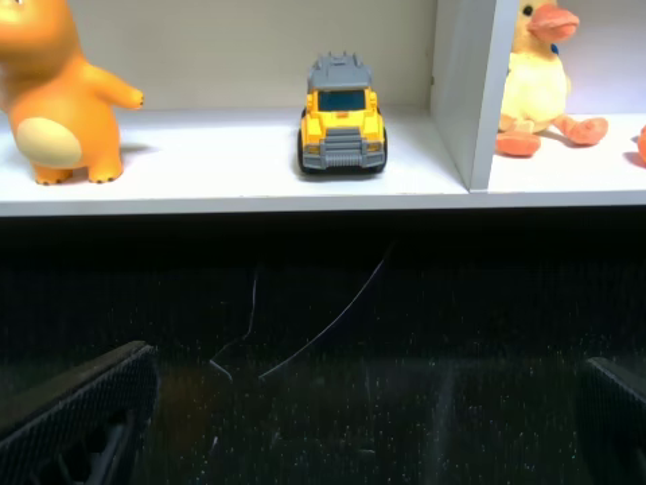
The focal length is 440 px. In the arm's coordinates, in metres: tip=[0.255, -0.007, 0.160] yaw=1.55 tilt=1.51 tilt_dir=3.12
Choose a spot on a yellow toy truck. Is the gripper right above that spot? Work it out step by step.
Yellow toy truck: pixel (342, 115)
Where the gripper would land: below the picture
Error right in the picture ~ -0.015 m
Error up in the picture ~ 0.228 m
Picture right, in the arm's axes = (cos(yaw), sin(yaw)) = (cos(1.55), sin(1.55)) = (0.021, 1.000)
Picture up, in the arm's axes = (-sin(yaw), cos(yaw)) = (-1.000, 0.021)
Move = error right * picture right + error up * picture up = -0.015 * (0.021, 1.000) + 0.228 * (-1.000, 0.021) = (-0.228, -0.010) m
New position = tip + move = (0.255, -0.007) + (-0.228, -0.010) = (0.027, -0.017) m
Distance to move = sqrt((-0.228)**2 + (-0.010)**2) = 0.228 m
Lined up (within 0.02 m)? 0.228 >= 0.02, so no
